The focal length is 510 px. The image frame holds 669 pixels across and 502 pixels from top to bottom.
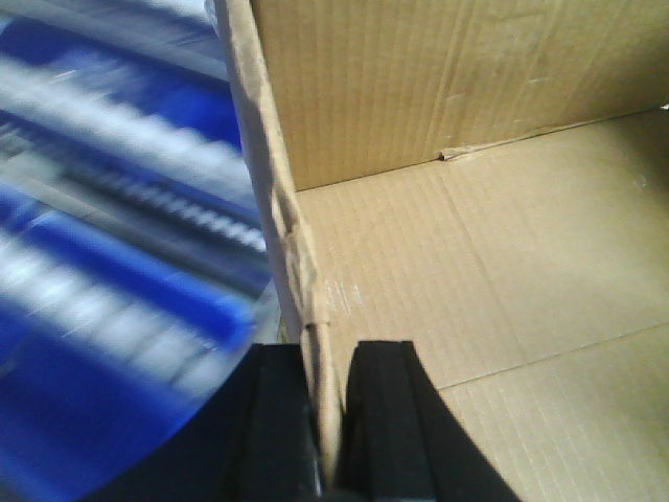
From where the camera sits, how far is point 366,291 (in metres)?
0.302

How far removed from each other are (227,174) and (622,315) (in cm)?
32.3

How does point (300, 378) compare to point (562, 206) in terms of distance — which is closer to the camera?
point (300, 378)

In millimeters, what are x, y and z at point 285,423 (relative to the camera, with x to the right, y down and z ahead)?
(-6, 30, 81)

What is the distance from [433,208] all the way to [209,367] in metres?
0.184

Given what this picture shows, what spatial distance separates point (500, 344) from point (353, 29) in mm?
185

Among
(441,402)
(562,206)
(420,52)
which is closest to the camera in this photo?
(441,402)

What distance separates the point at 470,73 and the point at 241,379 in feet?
0.819

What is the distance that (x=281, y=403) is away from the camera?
0.085 meters

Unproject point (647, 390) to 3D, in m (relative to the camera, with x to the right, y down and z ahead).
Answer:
(0.174, 0.087, 0.278)

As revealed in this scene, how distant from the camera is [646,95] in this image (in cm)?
35.4

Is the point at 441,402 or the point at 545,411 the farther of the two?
the point at 545,411

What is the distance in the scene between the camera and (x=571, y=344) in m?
0.289

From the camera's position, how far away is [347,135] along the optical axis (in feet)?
1.000

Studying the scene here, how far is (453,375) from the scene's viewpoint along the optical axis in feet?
0.913

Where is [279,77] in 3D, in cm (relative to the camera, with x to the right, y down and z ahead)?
(-2.1, -7.4, 25.6)

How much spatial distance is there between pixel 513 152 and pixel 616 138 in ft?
0.242

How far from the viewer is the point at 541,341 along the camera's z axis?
0.290m

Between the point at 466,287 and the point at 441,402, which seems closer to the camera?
the point at 441,402

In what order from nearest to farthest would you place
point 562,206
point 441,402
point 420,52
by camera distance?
point 441,402 < point 420,52 < point 562,206

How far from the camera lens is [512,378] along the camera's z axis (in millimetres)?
280

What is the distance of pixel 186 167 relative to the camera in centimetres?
46.3

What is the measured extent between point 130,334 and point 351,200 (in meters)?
0.188
